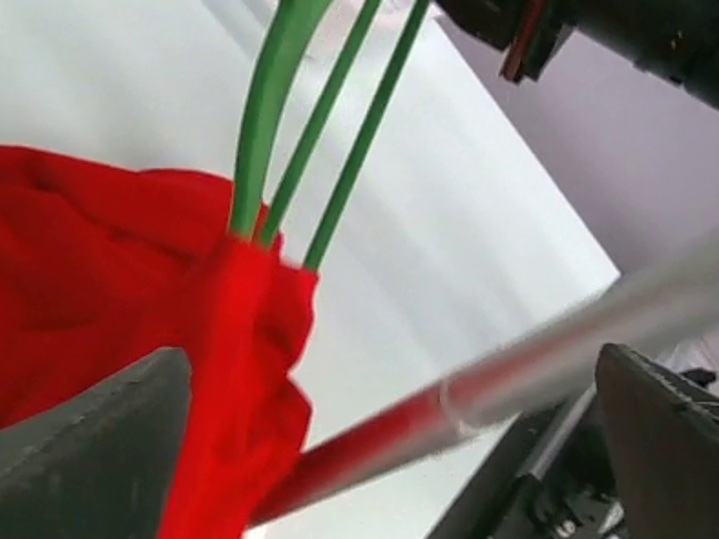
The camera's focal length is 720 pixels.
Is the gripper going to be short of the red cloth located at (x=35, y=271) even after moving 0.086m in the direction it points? yes
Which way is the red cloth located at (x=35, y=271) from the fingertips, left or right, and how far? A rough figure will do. left by 0.19m
